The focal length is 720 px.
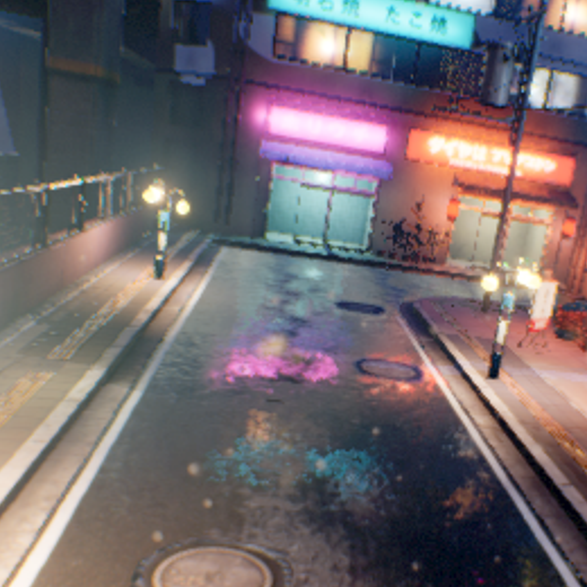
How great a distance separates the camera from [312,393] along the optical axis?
12107 mm

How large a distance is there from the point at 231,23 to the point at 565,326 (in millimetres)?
17302

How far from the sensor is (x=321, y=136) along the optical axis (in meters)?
28.9

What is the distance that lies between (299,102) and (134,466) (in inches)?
869

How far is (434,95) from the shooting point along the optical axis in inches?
1122

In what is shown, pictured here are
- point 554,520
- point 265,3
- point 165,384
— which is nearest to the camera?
point 554,520

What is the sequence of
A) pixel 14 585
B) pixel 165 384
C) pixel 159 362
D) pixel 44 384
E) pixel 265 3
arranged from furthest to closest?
1. pixel 265 3
2. pixel 159 362
3. pixel 165 384
4. pixel 44 384
5. pixel 14 585

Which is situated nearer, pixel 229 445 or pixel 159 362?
pixel 229 445

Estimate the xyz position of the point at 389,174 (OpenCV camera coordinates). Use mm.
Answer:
(3917, -4583, 28481)

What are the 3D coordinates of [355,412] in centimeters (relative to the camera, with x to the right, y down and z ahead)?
(104, 192, 1145)

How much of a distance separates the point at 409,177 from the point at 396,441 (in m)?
20.5

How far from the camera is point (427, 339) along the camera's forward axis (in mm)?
16951

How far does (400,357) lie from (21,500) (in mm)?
8908

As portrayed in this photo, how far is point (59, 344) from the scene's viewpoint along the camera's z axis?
12532mm

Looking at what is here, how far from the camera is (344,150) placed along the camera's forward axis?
29433mm

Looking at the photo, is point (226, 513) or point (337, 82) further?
point (337, 82)

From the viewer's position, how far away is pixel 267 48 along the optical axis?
2824 centimetres

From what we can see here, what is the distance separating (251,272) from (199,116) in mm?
9428

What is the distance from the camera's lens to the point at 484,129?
28.7 m

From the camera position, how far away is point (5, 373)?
1087cm

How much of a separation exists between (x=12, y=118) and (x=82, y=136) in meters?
34.5

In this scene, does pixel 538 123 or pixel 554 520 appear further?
pixel 538 123

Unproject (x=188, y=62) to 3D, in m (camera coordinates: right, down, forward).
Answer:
(-3.74, -8.78, 29.62)
